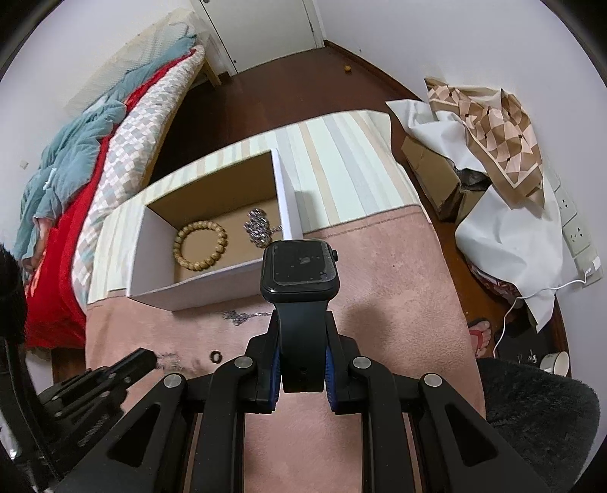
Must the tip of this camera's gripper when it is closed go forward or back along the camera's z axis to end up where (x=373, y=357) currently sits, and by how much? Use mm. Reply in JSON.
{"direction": "forward", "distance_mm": 46}

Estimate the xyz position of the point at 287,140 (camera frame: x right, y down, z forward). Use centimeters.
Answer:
(-2.0, -16.6, 30.2)

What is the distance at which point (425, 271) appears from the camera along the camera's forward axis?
191mm

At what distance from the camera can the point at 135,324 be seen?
0.806ft

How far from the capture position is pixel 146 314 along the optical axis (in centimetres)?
24.7

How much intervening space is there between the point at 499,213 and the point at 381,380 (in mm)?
605

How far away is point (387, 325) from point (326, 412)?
9.1cm

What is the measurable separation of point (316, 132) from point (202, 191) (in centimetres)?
17.7

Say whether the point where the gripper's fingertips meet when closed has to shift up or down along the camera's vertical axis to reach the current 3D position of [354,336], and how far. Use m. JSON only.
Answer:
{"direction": "down", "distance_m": 0.030}

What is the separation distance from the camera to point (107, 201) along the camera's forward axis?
38.7 centimetres

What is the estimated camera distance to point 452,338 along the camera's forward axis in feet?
0.53

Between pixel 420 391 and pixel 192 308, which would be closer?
pixel 420 391

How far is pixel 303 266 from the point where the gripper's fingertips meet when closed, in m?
0.05

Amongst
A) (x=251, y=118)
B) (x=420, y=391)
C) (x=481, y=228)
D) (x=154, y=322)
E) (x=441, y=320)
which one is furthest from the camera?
(x=251, y=118)

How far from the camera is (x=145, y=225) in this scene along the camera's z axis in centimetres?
22.1

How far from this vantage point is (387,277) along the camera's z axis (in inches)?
7.81

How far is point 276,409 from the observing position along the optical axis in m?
0.17

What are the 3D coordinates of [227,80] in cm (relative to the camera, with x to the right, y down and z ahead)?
(-64.1, -154.3, 152.5)

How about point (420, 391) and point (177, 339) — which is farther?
point (177, 339)

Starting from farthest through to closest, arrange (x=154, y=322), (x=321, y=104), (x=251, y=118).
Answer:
(x=251, y=118) > (x=321, y=104) > (x=154, y=322)

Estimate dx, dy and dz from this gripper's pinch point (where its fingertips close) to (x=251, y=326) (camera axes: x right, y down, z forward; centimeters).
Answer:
(-4.9, 2.8, 8.2)

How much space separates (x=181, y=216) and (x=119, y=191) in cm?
33.8

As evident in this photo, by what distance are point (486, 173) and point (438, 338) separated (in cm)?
51.9

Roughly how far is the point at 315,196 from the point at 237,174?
0.287 feet

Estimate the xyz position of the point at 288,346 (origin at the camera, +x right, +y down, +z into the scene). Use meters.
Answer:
(-0.005, 0.032, 0.079)

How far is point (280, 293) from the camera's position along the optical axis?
0.258 ft

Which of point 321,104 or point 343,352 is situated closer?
point 343,352
